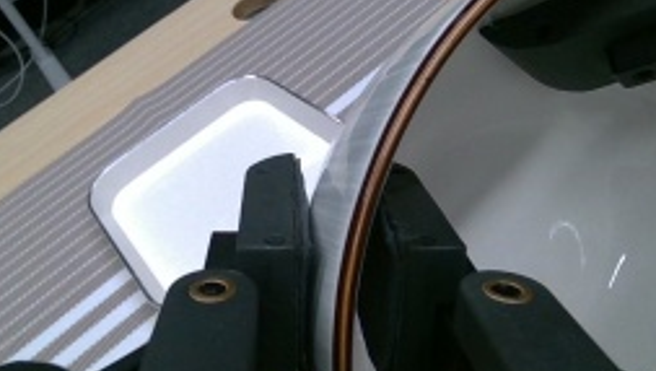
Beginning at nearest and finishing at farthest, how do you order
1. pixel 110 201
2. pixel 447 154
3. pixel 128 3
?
pixel 447 154, pixel 110 201, pixel 128 3

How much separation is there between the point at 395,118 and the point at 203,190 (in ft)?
0.981

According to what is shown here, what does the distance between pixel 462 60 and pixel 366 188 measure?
4.2 centimetres

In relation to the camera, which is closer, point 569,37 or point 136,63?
point 569,37

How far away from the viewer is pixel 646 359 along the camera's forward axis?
0.150 m

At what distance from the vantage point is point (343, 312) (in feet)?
0.241

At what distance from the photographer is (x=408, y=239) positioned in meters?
0.075

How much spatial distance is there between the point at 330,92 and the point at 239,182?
0.314 feet

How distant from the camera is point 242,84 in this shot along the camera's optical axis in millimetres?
404

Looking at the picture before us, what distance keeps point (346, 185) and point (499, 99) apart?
0.049m

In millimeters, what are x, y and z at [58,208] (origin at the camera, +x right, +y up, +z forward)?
(-196, -17, 393)

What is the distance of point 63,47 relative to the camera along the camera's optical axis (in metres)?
2.019

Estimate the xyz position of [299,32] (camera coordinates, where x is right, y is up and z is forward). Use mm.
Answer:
(-24, 126, 462)

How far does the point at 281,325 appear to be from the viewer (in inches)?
2.98

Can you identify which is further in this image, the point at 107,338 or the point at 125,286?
the point at 125,286

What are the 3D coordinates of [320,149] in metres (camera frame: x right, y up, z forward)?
(-0.006, 0.023, 0.358)

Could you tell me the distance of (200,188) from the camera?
365 millimetres

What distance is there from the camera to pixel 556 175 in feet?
0.452

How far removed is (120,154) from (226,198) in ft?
0.387

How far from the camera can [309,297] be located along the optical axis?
3.19 inches

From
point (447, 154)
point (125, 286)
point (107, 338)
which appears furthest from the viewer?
point (125, 286)

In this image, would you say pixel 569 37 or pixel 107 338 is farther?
pixel 107 338
